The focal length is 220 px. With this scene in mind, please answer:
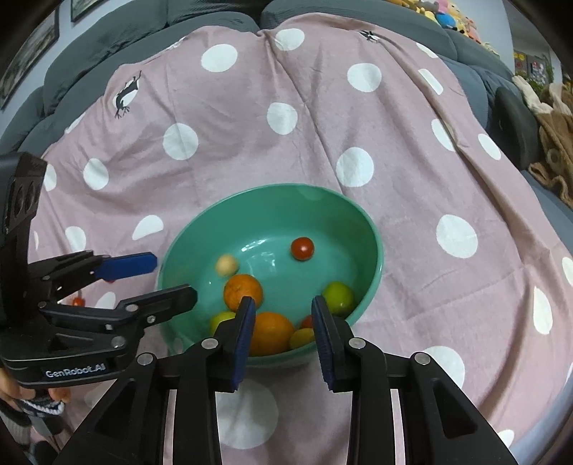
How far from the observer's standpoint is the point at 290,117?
1.233 feet

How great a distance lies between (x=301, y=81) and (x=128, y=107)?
341mm

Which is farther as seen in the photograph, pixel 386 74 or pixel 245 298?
pixel 386 74

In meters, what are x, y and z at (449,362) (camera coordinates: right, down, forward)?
(0.163, 0.117, 0.150)

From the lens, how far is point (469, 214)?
0.238 m

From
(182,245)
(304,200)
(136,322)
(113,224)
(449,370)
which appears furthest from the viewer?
(113,224)

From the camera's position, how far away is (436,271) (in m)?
0.223

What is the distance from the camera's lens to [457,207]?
0.249 meters

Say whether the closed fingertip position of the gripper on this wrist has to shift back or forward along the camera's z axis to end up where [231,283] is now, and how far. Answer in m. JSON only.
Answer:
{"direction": "forward", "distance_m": 0.091}

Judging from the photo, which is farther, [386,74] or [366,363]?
[386,74]

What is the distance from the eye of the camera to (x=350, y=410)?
140 millimetres

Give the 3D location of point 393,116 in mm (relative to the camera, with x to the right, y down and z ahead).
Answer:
(181, -216, 293)

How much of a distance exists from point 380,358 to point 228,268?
21.7 cm

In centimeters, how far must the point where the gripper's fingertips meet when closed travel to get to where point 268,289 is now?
12.4

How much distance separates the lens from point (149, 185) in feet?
1.155

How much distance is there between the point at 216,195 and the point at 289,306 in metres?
0.265

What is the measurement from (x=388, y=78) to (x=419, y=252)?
0.316m

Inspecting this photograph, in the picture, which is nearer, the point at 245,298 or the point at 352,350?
the point at 352,350

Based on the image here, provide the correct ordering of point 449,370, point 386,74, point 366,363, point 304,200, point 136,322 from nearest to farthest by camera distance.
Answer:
1. point 366,363
2. point 136,322
3. point 449,370
4. point 304,200
5. point 386,74

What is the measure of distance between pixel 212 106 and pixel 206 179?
0.139 m

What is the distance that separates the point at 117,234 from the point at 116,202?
0.216ft

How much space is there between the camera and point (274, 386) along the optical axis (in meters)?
0.168

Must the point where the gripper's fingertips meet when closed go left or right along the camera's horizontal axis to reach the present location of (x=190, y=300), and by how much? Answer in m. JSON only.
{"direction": "left", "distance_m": 0.063}

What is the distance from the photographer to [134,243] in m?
0.337

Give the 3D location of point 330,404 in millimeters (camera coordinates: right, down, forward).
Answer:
(38, 135, 148)

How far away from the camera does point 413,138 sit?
0.281m

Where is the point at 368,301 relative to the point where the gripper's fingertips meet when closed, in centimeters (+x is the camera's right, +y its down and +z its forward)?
(5.3, 0.1, 0.5)
